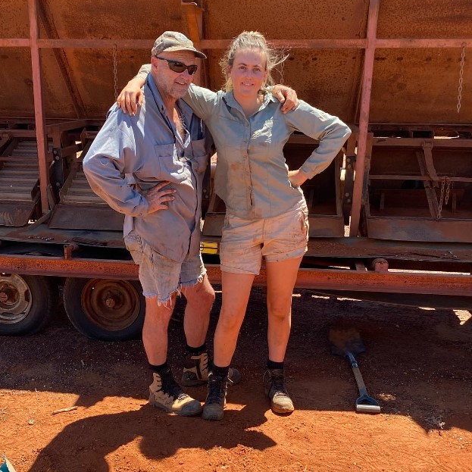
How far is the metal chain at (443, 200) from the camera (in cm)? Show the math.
Edges: (444, 177), (441, 217)
Real size ≈ 31.6 cm
Size in the image = √((444 - 441)² + (217 - 177)²) = 40 px
Focal length ≈ 540 px
Depth = focal length × real size / size in the image = 540 × 31.6 / 40 = 426.6 cm
